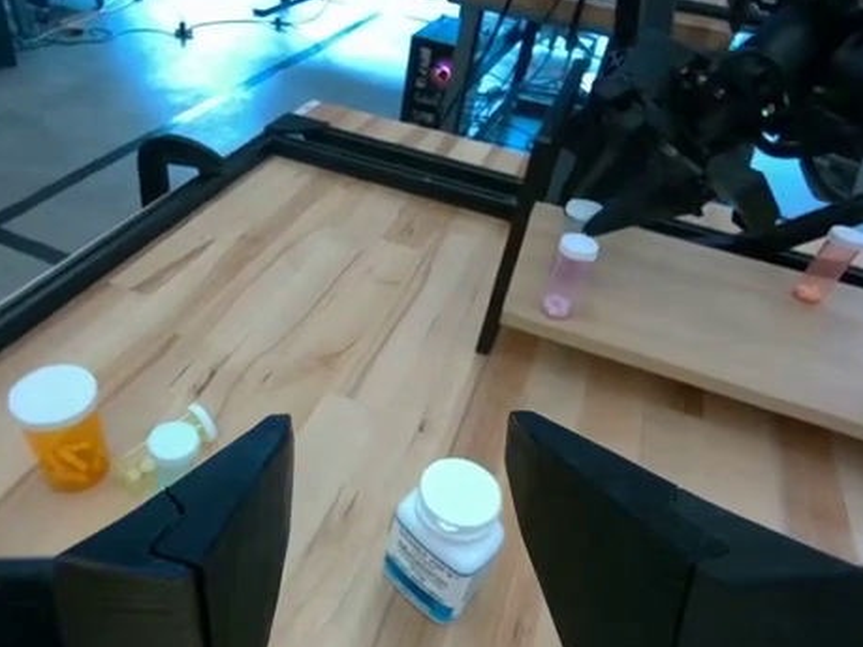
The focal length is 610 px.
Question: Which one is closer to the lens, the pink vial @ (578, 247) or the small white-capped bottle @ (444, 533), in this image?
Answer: The small white-capped bottle

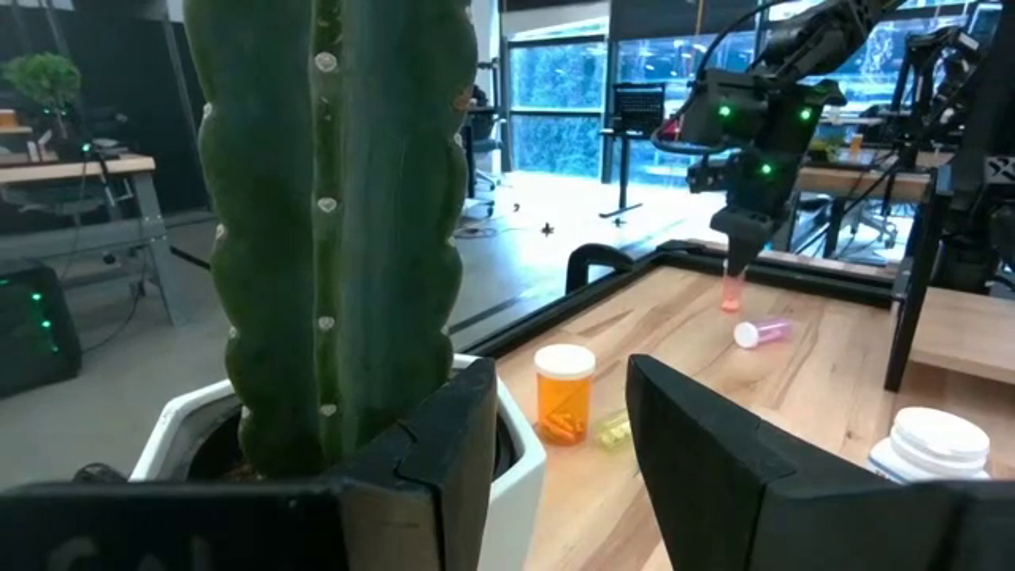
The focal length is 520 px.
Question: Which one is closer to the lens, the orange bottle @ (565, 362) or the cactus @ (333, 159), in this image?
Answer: The cactus

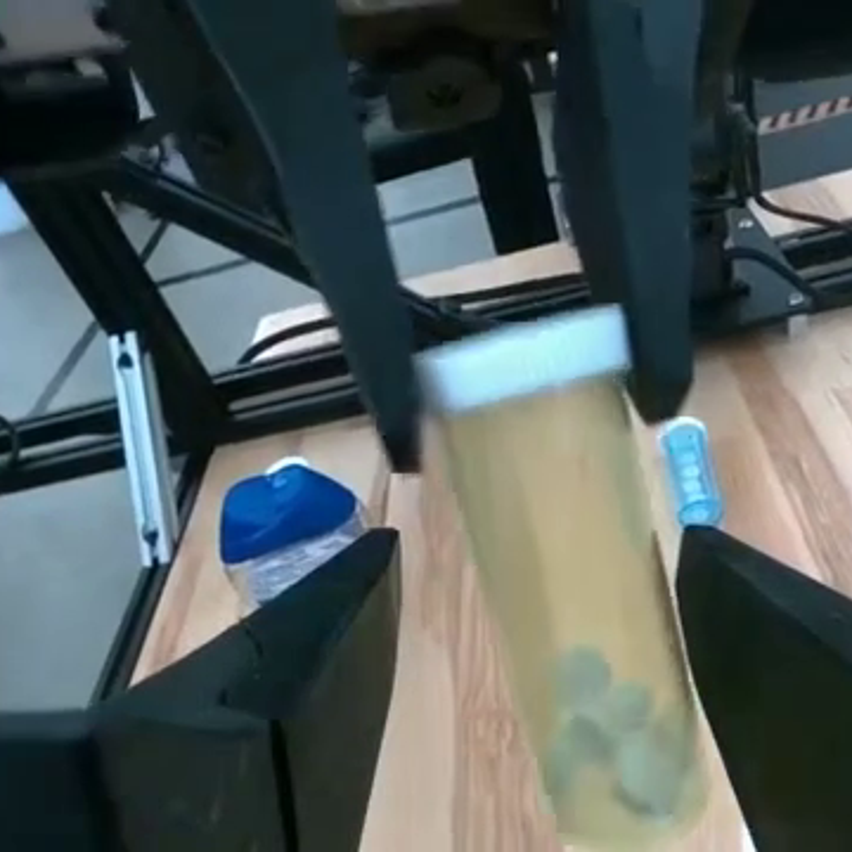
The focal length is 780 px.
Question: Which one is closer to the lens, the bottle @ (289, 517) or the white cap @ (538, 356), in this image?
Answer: The white cap

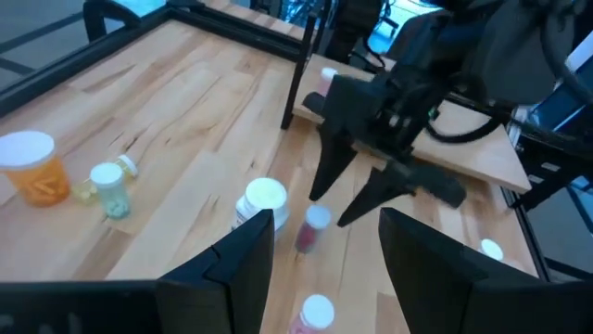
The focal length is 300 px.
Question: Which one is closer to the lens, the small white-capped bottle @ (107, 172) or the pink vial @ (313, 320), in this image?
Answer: The pink vial

